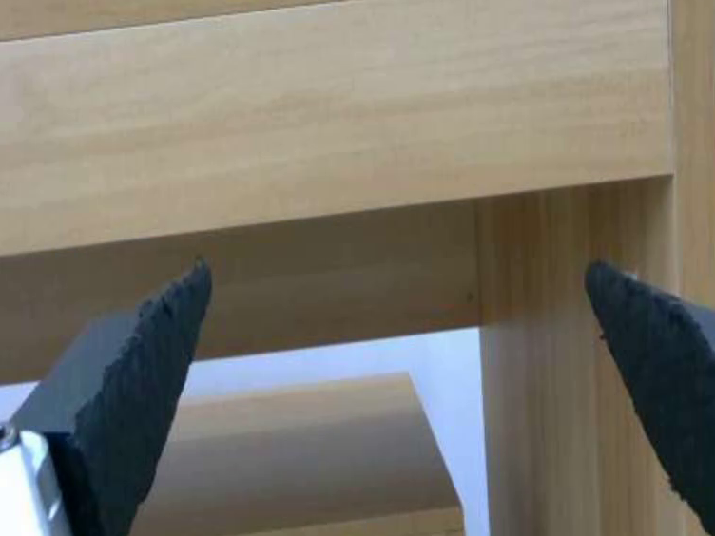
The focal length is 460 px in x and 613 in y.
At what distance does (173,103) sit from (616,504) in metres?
0.330

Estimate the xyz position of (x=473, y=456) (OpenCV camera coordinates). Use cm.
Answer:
(23.4, 28.4, 91.5)

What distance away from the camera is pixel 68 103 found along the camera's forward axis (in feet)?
0.786

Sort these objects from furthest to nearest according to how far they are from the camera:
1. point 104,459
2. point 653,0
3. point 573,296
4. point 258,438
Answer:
point 258,438
point 573,296
point 653,0
point 104,459

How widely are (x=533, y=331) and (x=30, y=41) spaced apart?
0.414 m

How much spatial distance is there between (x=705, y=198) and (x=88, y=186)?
1.056 ft

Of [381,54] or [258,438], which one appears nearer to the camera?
[381,54]

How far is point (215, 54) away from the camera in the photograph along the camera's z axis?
0.776ft

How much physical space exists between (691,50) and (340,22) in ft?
0.582

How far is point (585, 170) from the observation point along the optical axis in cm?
23.6

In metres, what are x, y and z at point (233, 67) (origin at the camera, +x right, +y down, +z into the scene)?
(-0.063, -0.076, 0.237)

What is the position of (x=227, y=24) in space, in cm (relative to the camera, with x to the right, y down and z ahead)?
(-6.5, -9.2, 23.6)

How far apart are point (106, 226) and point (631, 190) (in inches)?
11.88

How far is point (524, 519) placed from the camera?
0.477m

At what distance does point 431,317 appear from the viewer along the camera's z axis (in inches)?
25.91

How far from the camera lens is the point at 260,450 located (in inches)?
22.88

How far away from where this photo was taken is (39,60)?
0.783 feet

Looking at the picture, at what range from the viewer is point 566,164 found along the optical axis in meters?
0.235

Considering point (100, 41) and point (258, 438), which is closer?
point (100, 41)

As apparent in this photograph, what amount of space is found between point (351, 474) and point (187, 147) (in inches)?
13.65

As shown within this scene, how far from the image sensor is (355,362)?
91.1cm

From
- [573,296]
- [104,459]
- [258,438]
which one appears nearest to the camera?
[104,459]
